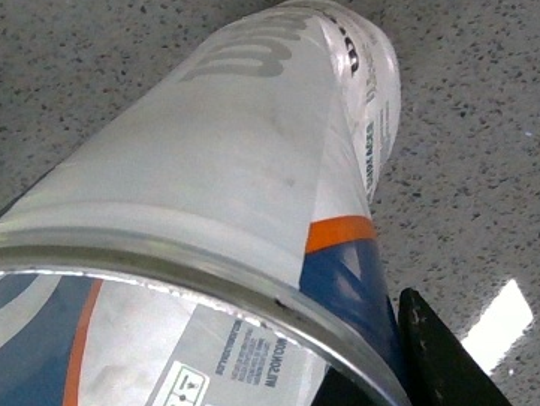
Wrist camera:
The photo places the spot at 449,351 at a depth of 8 cm.
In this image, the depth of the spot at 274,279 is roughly 7 cm.
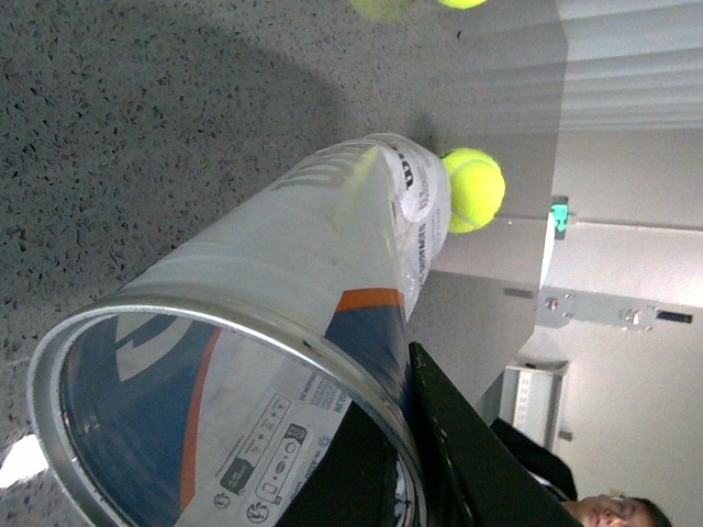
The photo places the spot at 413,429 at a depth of 8 cm.
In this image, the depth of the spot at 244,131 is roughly 20 cm.
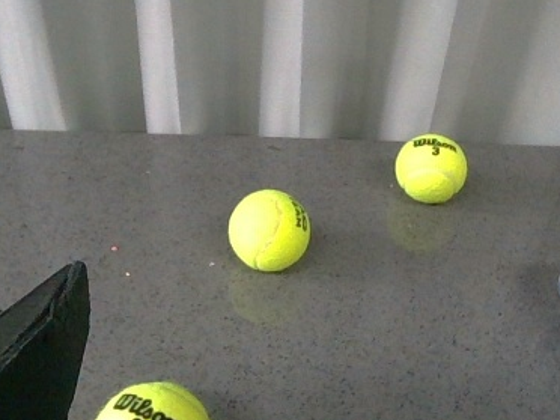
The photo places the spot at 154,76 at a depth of 67 cm.
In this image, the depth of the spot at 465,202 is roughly 62 cm.
